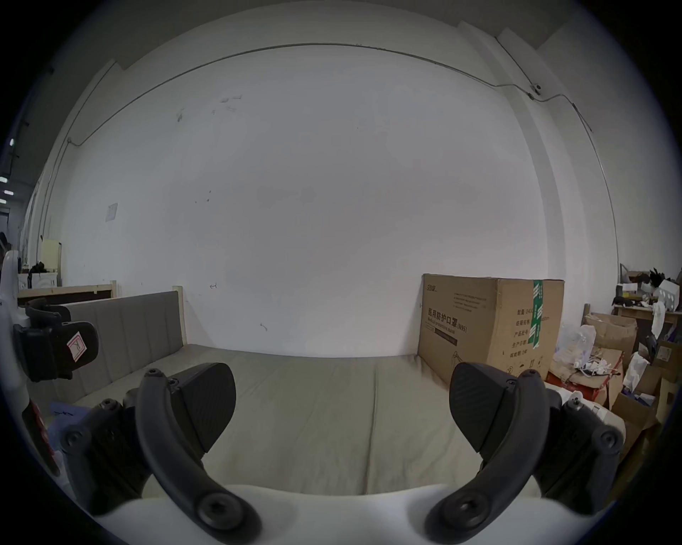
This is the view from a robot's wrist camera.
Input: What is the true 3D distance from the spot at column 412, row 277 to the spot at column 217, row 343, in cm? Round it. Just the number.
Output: 129
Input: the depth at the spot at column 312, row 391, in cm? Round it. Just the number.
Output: 74
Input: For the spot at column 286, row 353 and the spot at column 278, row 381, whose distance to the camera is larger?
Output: spot at column 286, row 353
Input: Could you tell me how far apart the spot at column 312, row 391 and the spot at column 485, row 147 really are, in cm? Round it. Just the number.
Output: 203
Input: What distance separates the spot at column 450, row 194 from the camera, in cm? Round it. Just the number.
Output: 115
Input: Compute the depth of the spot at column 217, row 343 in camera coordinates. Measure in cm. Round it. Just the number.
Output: 109
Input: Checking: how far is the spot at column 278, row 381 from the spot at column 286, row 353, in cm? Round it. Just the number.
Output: 32
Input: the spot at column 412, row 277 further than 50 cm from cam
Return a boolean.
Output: true
